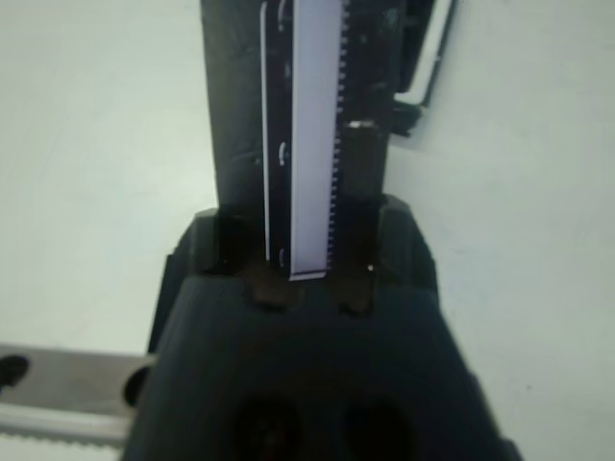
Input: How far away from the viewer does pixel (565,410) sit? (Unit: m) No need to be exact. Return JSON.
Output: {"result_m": 0.11}
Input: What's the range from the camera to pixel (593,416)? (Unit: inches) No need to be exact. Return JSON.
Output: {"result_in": 4}
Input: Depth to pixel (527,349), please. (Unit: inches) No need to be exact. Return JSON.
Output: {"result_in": 5}
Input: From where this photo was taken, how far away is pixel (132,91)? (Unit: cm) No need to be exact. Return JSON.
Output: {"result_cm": 17}
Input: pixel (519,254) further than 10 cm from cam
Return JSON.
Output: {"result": true}
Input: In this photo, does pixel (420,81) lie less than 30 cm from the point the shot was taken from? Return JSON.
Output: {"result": true}
